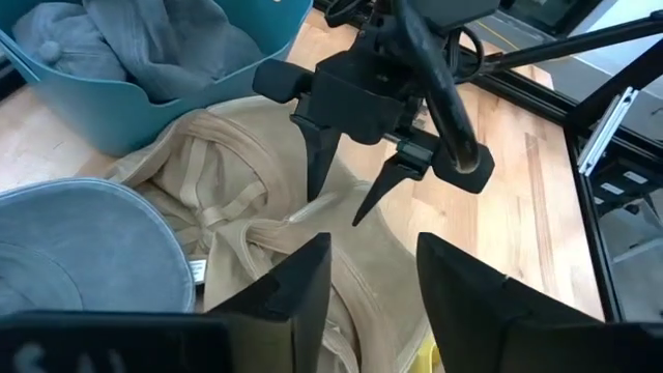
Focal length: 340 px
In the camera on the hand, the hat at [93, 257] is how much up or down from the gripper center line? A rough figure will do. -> 3 in down
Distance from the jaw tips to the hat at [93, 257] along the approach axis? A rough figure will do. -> 4 in
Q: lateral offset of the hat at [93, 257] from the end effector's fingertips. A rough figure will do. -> 7 in left
